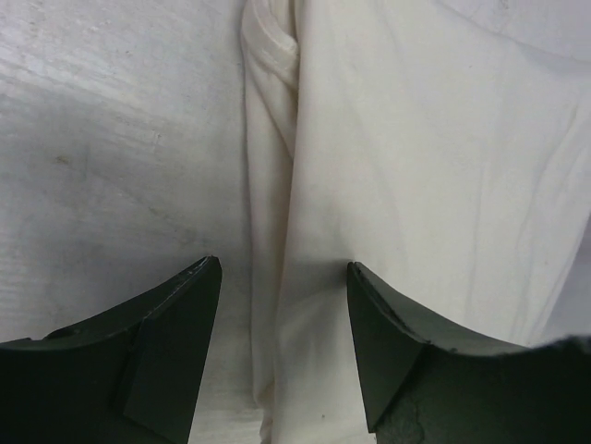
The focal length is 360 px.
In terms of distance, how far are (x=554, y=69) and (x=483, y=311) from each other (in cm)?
15.4

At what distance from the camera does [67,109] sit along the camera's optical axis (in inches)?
4.47

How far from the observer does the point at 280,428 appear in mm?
154

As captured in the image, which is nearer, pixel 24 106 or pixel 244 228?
pixel 24 106

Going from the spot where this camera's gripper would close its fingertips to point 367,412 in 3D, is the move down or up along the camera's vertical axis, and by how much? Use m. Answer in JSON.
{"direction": "down", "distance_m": 0.038}

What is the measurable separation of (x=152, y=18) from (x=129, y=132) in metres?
0.04

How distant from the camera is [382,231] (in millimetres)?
166

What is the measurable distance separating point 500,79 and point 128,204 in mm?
200

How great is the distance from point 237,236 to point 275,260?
0.02m

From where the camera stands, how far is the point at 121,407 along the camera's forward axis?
6.9 cm

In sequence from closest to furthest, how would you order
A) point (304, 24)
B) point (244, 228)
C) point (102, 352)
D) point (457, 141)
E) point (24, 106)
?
point (102, 352) → point (24, 106) → point (304, 24) → point (244, 228) → point (457, 141)

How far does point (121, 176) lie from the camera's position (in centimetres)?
12.6

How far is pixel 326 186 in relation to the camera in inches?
5.61

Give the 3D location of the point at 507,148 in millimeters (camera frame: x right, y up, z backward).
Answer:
(124, 45, -208)

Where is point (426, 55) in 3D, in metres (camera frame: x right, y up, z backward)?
(0.062, 0.080, -0.168)

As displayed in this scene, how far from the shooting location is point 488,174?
202mm

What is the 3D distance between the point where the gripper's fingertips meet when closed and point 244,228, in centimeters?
2.4

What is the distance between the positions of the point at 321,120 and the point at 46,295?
114mm

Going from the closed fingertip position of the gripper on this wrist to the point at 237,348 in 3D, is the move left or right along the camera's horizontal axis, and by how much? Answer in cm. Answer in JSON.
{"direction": "left", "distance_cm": 2.1}

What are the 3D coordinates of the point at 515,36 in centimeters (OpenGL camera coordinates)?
(14.3, 12.2, -23.1)

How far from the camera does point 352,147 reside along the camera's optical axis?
0.483 ft

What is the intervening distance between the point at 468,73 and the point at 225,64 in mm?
125

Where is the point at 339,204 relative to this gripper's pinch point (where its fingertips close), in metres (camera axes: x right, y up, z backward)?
(0.024, 0.026, 0.001)

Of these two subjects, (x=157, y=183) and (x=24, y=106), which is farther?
(x=157, y=183)

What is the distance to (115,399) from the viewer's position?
6.7 centimetres

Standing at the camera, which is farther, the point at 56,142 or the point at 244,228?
the point at 244,228

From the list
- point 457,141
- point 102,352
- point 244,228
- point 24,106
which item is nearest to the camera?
point 102,352
